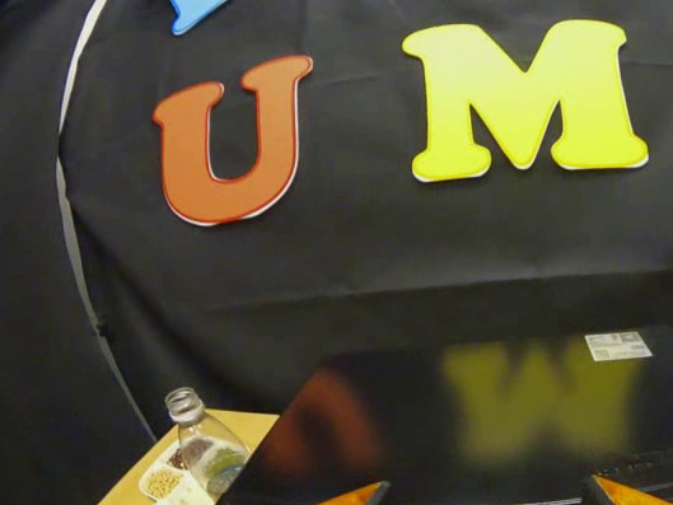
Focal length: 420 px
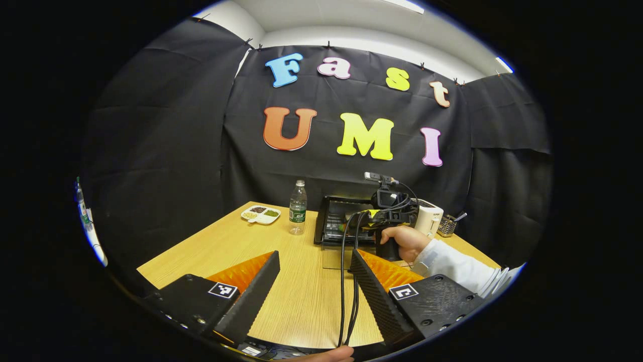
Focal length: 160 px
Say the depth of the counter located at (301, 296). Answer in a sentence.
In camera coordinates, the counter located at (301, 296) has a depth of 257 millimeters.
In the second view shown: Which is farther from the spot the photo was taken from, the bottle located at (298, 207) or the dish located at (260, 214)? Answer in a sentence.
Seen from the camera, of the bottle located at (298, 207) and the dish located at (260, 214) the further one is the dish.
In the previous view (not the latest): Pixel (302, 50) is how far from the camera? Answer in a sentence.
Looking through the camera, pixel (302, 50) is about 583 millimeters away.
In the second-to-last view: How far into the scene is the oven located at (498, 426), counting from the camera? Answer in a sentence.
From the look of it, the oven located at (498, 426) is 184 millimeters from the camera.
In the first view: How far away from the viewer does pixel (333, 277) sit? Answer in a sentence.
Along the camera's viewing axis, pixel (333, 277) is 590 millimeters out.
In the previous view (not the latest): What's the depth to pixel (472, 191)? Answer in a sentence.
Measured from the camera, pixel (472, 191) is 511 millimeters away.
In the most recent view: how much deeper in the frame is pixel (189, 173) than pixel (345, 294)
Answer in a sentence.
The distance from the camera to pixel (189, 173) minus the distance to pixel (345, 294) comes out to 326 millimeters.
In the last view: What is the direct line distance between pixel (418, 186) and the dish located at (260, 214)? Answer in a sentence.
Measured point to point, pixel (418, 186) and the dish located at (260, 214) are 895 millimeters apart.
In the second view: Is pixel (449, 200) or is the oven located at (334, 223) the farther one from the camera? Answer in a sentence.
For pixel (449, 200) versus the oven located at (334, 223), the deeper object is pixel (449, 200).
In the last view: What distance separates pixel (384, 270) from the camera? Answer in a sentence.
In camera coordinates, pixel (384, 270) has a depth of 99 millimeters.
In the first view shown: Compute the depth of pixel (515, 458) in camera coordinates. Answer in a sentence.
The range from the camera to pixel (515, 458) is 154 millimeters.
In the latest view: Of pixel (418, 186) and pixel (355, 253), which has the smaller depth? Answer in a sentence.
Depth-wise, of pixel (418, 186) and pixel (355, 253), the nearer is pixel (355, 253).
